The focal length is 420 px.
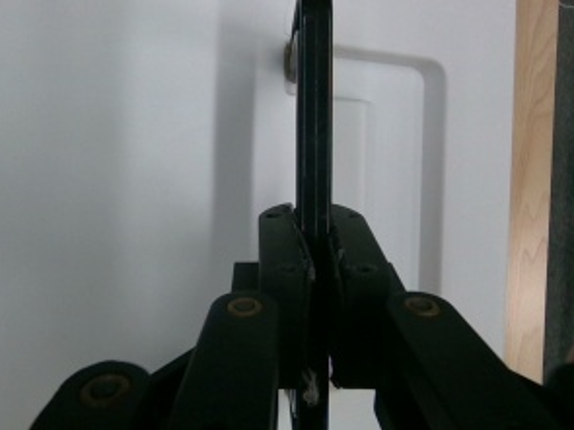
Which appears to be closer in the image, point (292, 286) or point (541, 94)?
point (292, 286)

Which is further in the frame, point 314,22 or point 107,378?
point 314,22

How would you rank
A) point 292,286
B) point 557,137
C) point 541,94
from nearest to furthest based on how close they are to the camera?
point 292,286
point 541,94
point 557,137

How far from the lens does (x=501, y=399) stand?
5.3 centimetres

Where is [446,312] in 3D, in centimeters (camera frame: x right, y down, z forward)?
(2.7, 1.6, 7.2)

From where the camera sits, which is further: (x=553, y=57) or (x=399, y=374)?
(x=553, y=57)

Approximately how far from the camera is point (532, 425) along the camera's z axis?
0.162 ft

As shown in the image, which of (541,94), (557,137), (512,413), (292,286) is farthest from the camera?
(557,137)

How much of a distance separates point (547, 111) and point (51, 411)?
0.424 metres

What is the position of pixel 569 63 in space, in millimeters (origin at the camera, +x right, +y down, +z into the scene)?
(766, -413, 1168)

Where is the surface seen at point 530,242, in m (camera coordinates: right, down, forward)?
(0.210, 0.024, 0.370)

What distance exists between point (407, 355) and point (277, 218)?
2.17 inches

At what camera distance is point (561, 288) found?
3.949 feet

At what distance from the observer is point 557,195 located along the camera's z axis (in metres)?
1.182

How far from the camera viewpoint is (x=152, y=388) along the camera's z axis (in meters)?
0.060

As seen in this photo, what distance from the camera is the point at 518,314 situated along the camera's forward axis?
36.9 centimetres

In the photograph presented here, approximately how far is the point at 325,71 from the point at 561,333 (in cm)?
140.8

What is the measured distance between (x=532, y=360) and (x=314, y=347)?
372 millimetres

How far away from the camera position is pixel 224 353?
0.201 feet

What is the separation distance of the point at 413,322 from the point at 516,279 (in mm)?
349

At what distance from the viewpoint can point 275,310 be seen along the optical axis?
2.82 inches

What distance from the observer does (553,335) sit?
120.5cm
